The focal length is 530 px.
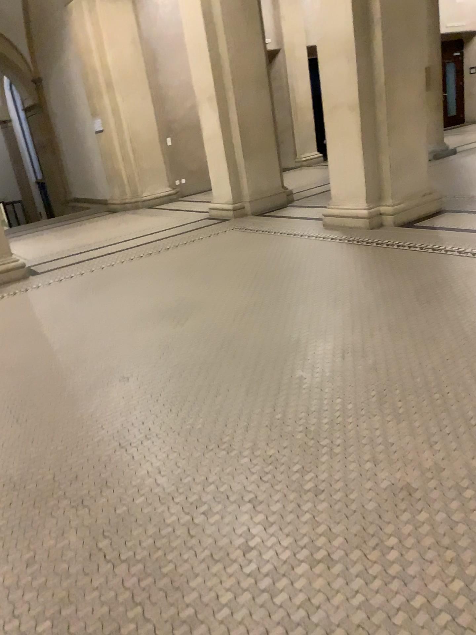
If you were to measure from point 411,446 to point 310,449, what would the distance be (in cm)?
41

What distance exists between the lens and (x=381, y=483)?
195cm

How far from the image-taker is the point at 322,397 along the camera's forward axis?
2600 mm

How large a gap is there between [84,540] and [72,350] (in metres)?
2.05

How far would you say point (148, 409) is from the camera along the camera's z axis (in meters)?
2.76

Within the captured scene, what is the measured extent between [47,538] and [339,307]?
2412 millimetres

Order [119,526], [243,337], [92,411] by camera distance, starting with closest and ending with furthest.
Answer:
1. [119,526]
2. [92,411]
3. [243,337]

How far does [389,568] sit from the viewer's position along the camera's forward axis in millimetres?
1590

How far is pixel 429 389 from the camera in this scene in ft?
8.20

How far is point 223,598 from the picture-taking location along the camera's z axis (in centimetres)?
159

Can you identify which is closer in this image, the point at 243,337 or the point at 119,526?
the point at 119,526

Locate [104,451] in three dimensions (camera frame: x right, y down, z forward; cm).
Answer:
(-62, 66, 245)

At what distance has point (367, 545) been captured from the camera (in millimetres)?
1687

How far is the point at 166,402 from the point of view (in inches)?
111

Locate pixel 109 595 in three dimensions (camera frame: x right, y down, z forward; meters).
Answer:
(-0.41, 0.90, 1.67)

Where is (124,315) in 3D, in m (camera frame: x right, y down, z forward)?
(-0.93, 0.04, 4.32)

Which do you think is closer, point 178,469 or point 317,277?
point 178,469

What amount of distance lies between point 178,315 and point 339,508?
8.13 feet

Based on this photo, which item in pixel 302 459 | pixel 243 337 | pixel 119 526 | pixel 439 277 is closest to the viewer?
pixel 119 526

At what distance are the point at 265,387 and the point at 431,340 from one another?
1002 mm

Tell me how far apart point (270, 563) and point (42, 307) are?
12.6ft

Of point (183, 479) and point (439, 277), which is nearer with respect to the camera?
point (183, 479)

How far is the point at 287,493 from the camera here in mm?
1978
